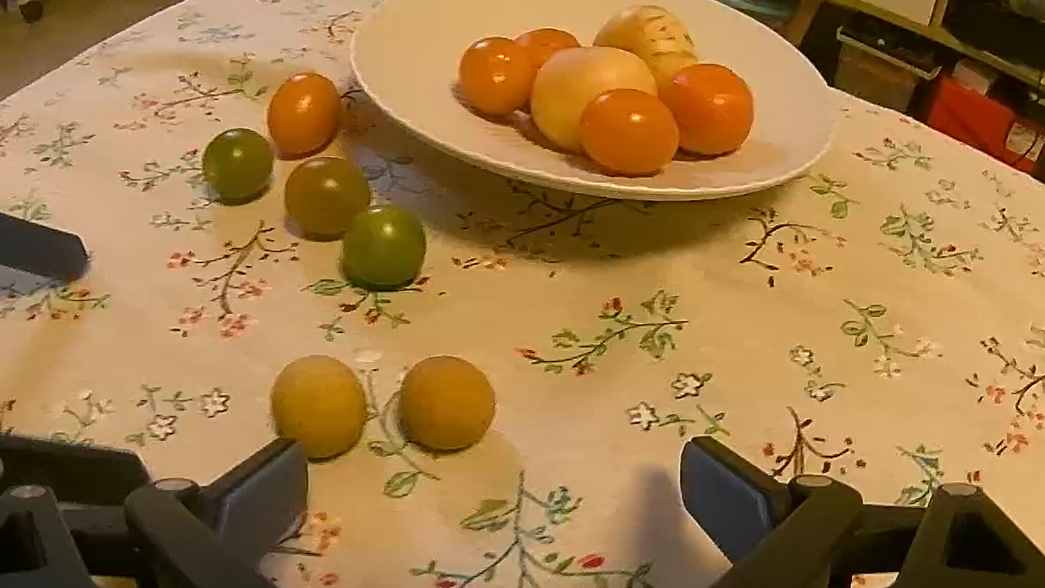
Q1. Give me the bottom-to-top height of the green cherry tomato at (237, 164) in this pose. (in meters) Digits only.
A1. 0.025

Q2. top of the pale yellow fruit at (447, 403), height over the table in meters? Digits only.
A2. 0.016

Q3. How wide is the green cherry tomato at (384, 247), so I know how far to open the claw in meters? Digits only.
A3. 0.028

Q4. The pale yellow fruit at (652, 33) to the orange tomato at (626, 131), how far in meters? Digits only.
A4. 0.078

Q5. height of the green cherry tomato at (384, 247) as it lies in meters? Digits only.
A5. 0.021

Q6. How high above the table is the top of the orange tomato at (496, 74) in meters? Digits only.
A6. 0.046

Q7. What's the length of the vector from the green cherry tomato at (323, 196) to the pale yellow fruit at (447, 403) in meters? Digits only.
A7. 0.099

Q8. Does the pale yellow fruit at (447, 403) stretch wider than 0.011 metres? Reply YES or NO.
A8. YES

